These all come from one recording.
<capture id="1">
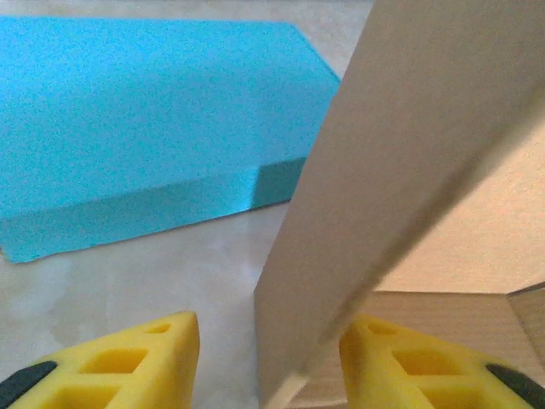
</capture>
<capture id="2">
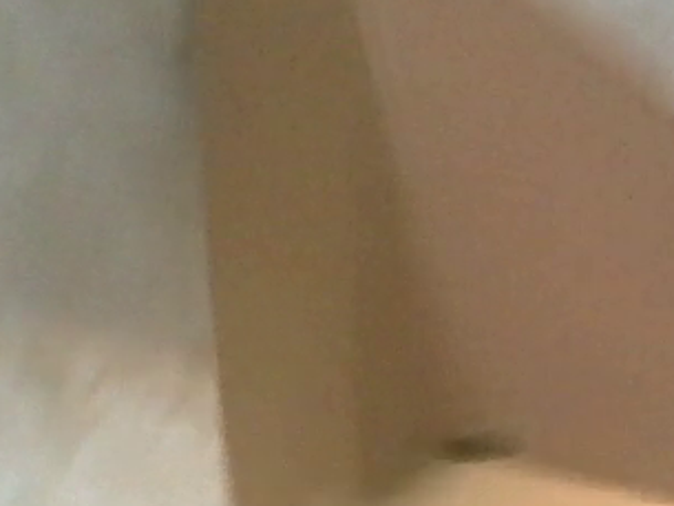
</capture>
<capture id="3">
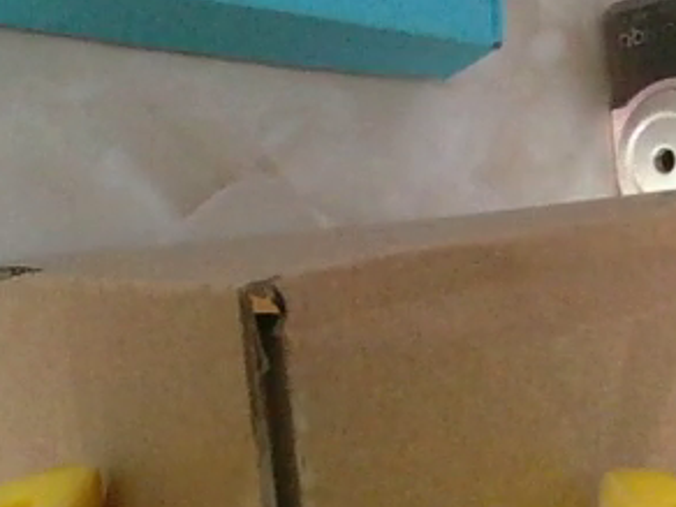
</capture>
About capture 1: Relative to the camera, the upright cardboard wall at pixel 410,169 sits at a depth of 4.8 cm.
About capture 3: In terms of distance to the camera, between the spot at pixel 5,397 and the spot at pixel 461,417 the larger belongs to the spot at pixel 5,397.
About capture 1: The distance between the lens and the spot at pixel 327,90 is 20.9 cm.
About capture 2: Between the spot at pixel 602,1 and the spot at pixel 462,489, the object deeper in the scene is the spot at pixel 602,1.
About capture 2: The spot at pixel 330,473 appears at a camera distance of 13.2 cm.
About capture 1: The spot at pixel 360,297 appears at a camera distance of 6.2 cm.
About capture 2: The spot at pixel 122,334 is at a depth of 19.9 cm.
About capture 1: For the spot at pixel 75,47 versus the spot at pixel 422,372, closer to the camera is the spot at pixel 422,372.
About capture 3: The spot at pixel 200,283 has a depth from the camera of 7.9 cm.
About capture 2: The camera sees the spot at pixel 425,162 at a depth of 13.8 cm.
